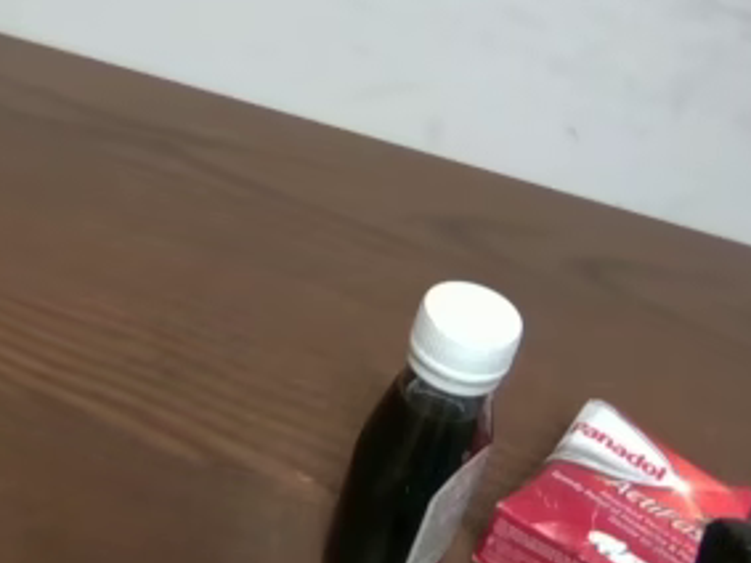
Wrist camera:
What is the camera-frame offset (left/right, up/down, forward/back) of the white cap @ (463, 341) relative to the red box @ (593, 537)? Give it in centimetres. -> left by 5.5 cm / up by 7.0 cm / back by 4.7 cm
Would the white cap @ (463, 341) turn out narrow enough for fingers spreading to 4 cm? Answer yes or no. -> yes
